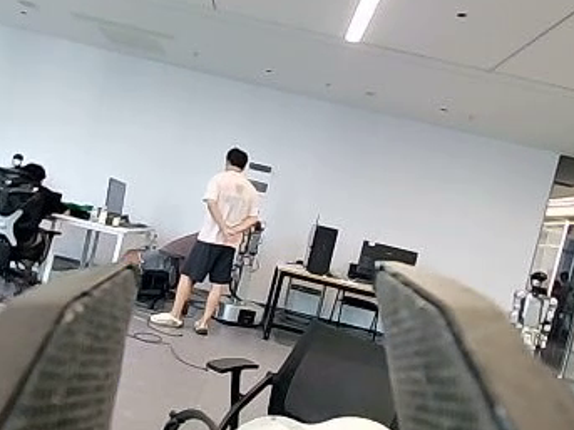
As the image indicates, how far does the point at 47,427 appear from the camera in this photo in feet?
0.198

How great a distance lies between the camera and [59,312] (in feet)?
0.222

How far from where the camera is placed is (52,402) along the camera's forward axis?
6.2 centimetres

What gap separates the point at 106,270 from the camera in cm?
8.5

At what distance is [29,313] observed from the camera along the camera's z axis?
2.66 inches

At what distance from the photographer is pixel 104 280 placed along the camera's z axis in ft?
0.263

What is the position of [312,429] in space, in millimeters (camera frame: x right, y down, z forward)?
(16, 139, 327)

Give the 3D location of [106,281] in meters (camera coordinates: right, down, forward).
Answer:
(-0.029, 0.011, 0.080)

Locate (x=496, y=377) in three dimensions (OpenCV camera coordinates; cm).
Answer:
(2.5, 2.0, 6.4)

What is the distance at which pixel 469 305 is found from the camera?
0.075 meters

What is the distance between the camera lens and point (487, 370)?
6.5 cm

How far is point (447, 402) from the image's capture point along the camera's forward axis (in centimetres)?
7.0
